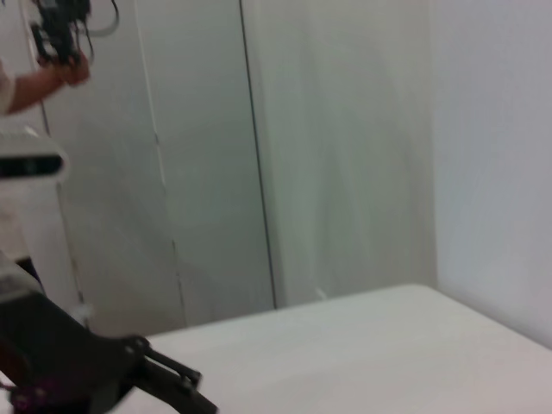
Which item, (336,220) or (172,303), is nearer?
(336,220)

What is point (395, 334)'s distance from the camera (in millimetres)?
656

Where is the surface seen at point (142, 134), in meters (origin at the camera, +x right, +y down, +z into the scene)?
(-0.497, -0.263, 1.874)

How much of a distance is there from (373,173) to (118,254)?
3.781 feet

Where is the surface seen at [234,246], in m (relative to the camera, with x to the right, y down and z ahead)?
(-0.186, 0.147, 2.030)

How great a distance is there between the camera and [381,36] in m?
1.02

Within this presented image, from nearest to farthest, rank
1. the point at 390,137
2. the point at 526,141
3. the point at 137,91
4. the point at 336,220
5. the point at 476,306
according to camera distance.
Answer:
the point at 526,141 → the point at 476,306 → the point at 390,137 → the point at 336,220 → the point at 137,91

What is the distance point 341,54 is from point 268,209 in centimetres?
87.5

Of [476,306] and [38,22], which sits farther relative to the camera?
[38,22]

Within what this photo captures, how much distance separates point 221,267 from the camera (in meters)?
2.04

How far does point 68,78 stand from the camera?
3.897 ft

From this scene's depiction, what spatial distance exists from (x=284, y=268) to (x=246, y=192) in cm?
32.8

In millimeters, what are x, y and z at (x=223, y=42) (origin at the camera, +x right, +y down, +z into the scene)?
(-207, -592, 1873)

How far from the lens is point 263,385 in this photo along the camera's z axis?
0.56 metres

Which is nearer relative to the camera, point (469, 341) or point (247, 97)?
point (469, 341)

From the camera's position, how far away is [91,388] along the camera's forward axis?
0.27 m

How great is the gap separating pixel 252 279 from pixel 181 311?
0.30m

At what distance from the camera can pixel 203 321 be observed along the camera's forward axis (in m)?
2.06

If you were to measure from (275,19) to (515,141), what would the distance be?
1.10 metres

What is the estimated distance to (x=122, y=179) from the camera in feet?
6.20

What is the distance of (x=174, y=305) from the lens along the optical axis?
2.02 m

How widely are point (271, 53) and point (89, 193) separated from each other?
0.82m

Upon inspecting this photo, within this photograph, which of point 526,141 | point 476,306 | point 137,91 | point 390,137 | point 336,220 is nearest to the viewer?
point 526,141
